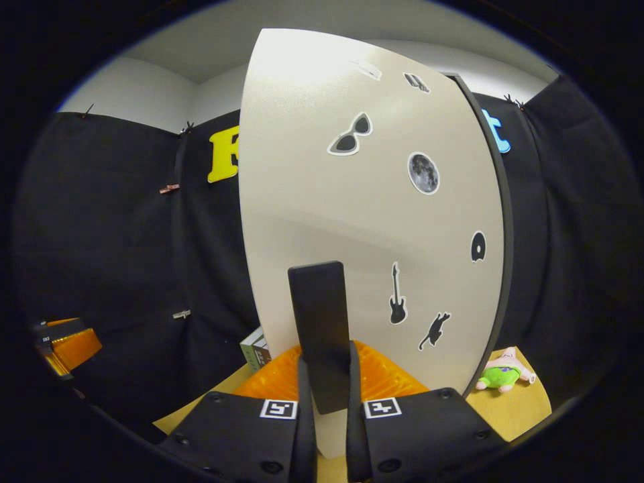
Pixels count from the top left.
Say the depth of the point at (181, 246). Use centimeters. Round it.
The camera is 86 cm from the point at (181, 246).
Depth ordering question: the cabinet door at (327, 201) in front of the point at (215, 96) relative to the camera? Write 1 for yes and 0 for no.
1
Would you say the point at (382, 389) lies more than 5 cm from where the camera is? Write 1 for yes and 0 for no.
1
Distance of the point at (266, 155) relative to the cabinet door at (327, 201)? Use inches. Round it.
I'd say 2 in.
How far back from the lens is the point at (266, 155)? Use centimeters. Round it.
Roughly 12 cm.
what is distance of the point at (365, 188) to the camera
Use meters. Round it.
Looks like 0.14 m.
